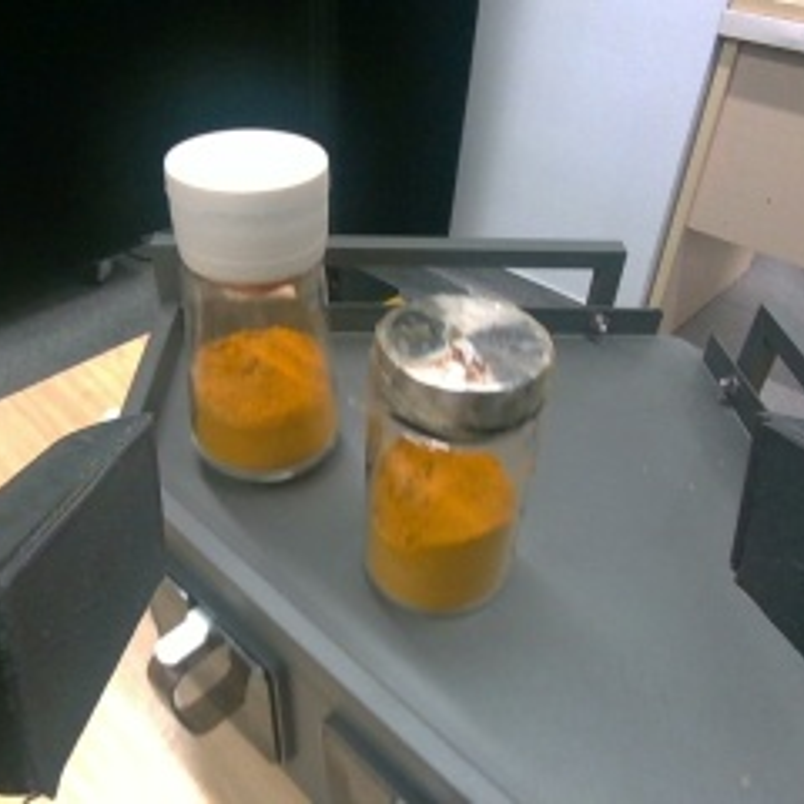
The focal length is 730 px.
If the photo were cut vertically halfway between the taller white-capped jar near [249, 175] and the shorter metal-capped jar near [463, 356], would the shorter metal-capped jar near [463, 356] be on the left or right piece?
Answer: Right
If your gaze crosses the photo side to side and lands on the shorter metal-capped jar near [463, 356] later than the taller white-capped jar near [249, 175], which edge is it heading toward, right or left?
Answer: Right
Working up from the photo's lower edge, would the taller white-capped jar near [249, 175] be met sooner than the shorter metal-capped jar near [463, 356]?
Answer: No
